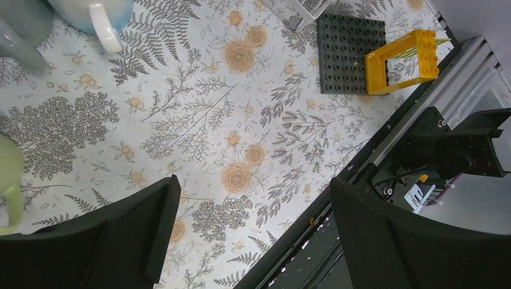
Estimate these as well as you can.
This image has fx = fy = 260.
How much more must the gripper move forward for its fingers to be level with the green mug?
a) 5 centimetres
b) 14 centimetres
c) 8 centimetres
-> c) 8 centimetres
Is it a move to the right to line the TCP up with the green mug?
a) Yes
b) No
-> b) No
